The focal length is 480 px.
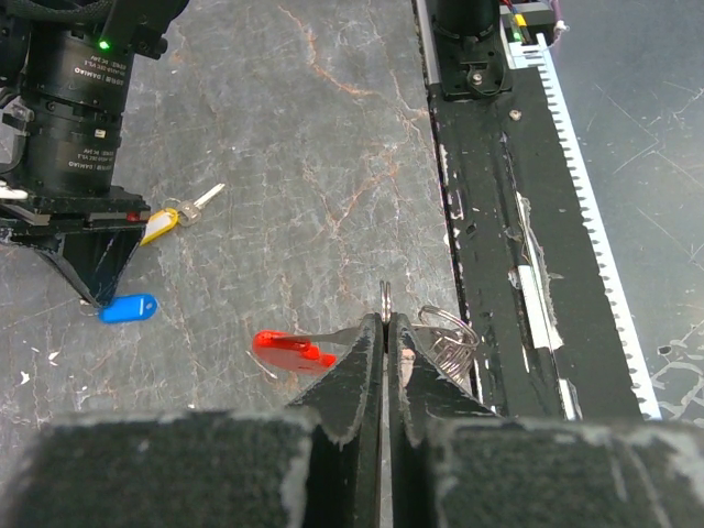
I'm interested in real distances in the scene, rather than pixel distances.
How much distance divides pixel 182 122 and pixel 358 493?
50.1 cm

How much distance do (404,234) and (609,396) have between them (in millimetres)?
203

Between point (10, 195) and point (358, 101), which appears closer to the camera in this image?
point (10, 195)

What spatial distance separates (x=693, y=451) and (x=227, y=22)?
618 millimetres

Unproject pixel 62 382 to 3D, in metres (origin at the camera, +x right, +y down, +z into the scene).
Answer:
(-0.226, 0.093, 0.391)

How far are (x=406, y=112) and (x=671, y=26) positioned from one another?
301 millimetres

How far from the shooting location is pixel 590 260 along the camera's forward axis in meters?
0.373

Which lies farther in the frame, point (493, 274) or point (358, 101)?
point (358, 101)

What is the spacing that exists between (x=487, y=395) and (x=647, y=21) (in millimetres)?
437

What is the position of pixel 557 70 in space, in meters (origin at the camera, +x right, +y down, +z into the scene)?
(0.208, -0.196, 0.464)

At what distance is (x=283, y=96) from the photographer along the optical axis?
0.493 m

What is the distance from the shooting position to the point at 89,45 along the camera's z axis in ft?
0.969

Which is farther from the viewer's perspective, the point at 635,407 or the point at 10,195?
the point at 635,407

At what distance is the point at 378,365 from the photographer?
0.359 feet

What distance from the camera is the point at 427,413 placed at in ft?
0.254

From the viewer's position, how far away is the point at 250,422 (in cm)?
3.5

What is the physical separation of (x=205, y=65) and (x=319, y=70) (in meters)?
0.127

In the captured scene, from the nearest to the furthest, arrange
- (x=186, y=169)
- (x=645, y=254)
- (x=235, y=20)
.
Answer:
(x=645, y=254) → (x=186, y=169) → (x=235, y=20)

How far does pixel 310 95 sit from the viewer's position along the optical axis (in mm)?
490

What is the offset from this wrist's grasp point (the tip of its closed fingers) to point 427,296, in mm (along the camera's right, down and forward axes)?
(51, 7, 233)

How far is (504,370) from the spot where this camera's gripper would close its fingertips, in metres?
0.234

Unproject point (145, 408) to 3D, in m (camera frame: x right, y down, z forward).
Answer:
(-0.156, 0.110, 0.373)

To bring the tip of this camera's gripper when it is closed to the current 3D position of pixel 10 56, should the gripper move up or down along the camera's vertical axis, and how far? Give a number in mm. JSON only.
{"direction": "up", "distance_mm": 133}

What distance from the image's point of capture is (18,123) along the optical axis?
305mm

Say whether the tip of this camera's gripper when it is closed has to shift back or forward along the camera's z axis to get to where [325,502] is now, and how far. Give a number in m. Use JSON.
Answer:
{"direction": "back", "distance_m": 0.105}

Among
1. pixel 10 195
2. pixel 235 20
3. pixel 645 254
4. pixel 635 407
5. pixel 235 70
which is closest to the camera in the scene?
pixel 10 195

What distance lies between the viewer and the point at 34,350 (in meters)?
0.406
